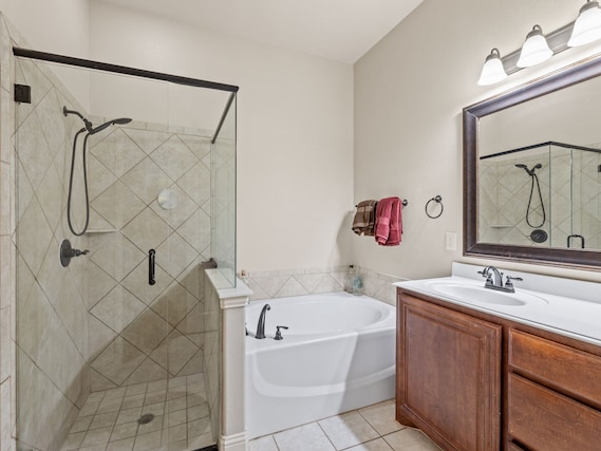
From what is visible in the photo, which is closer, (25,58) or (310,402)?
(25,58)

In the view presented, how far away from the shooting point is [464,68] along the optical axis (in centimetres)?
190

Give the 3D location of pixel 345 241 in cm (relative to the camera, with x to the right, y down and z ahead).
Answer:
(45, 16, 291)

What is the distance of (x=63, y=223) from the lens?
1443mm

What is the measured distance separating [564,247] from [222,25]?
272 cm

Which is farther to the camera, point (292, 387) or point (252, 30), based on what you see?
point (252, 30)

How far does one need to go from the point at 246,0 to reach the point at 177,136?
114cm

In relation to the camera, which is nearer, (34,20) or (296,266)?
(34,20)

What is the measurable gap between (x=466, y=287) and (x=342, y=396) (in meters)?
1.00

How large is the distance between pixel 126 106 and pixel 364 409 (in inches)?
93.2

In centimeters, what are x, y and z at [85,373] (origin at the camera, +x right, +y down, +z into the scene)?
(-123, 84, 156)

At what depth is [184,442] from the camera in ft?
4.90

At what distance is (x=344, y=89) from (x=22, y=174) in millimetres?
2642

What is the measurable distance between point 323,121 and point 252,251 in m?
1.43

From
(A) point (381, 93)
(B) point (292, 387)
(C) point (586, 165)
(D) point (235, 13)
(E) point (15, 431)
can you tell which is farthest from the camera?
(A) point (381, 93)

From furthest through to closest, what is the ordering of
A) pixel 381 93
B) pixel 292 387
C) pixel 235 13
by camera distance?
pixel 381 93 → pixel 235 13 → pixel 292 387

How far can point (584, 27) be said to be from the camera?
4.18 feet

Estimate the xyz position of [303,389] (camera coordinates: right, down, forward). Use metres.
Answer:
(0.01, 0.98, 1.72)

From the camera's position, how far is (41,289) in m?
1.30

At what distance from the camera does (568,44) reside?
1.37 metres

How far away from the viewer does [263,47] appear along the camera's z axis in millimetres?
2541

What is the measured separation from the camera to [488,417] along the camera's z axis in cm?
121

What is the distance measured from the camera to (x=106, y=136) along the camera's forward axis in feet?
5.26
